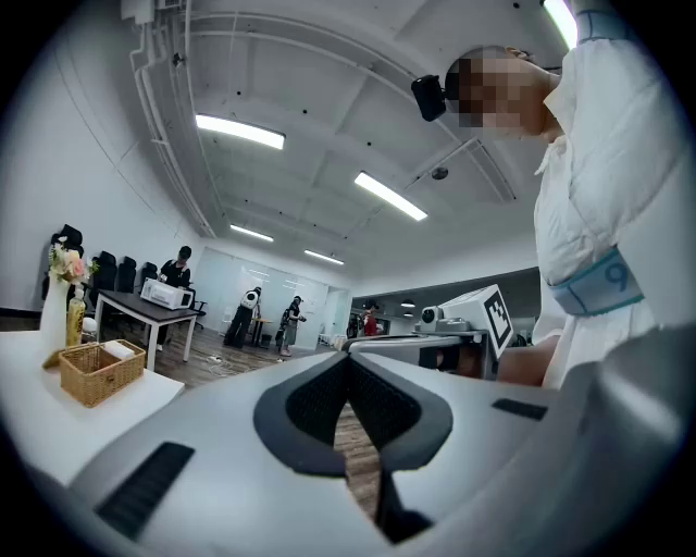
What distance is point (469,244) from the camera at? Roughly is fine. Answer: Approximately 2.7 meters.
For this image, is the camera closer to point (375,291) or not, when compared with point (404,279)? Answer: No.
For point (380,237) and point (230,341), whose distance to the camera is larger? Answer: I'd go with point (380,237).
Between point (469,244) and point (418,172), how far is it? Roughly is fine. Answer: About 1.7 meters, straight-line.
So how far away from us is point (413,249) in this picture? Roughly is fine. Answer: That's 3.9 meters.
what is distance of point (418,172) to the camera
Roughly is fine. Answer: It's 2.3 meters away.
Between point (230,341) and point (404,279), how far is it? Roughly is fine. Answer: Around 4.4 meters.
Let me check the distance from point (375,291) to point (413,249). Roughly is fine. Answer: The distance is about 1.7 meters.
